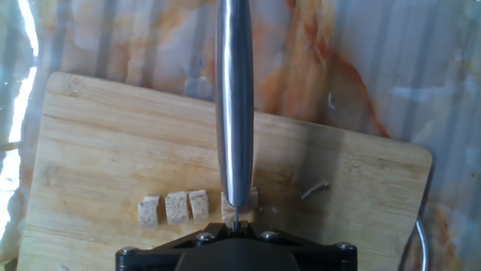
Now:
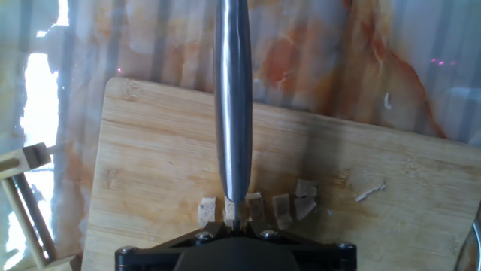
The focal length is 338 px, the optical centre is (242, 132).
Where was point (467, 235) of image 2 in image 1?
[411, 234]
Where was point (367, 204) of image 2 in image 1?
[311, 202]
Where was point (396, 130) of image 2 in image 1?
[339, 129]
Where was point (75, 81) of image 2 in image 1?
[18, 77]
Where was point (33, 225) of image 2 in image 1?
out of view
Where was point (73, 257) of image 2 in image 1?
[9, 260]
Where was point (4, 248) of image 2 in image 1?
out of view
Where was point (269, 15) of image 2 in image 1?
[215, 14]
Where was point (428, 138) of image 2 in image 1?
[370, 137]
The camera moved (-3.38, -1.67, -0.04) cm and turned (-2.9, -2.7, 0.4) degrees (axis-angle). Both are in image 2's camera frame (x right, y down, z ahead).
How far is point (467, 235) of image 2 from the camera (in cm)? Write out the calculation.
Match in image 1: (411, 234)
Lens distortion: small
Without the rotation = (411, 234) rotated by (2.9, 2.7, -0.4) degrees = (430, 217)
Shift in x = 430 − 467 = -37 px
Pixels from centre = 430 − 242 = 188 px
Depth = (focal length × move right − pixels from centre × move ahead) ÷ shift = (338 × (-3.38) − 188 × (-0.04)) ÷ (-37) = (-1142.44 − (-7.52)) ÷ (-37) = -1134.92 ÷ (-37) = 30.7 cm
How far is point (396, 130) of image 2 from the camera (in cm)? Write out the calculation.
Match in image 1: (339, 129)
Lens distortion: small
Without the rotation = (339, 129) rotated by (2.9, 2.7, -0.4) degrees = (357, 111)
Shift in x = 357 − 396 = -39 px
Pixels from centre = 357 − 242 = 115 px
Depth = (focal length × move right − pixels from centre × move ahead) ÷ shift = (338 × (-3.38) − 115 × (-0.04)) ÷ (-39) = (-1142.44 − (-4.6)) ÷ (-39) = -1137.84 ÷ (-39) = 29.2 cm
